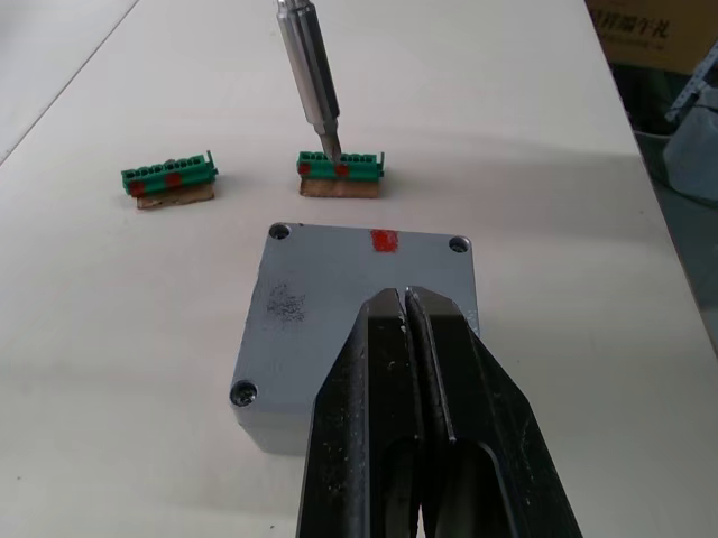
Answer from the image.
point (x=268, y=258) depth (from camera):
15.4 centimetres
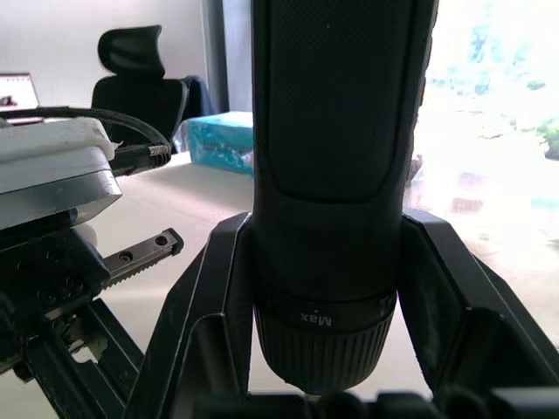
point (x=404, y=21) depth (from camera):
5.9 centimetres
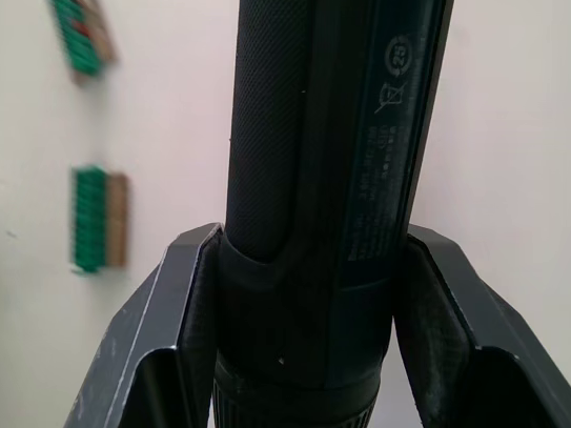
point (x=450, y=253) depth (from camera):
7.6 centimetres
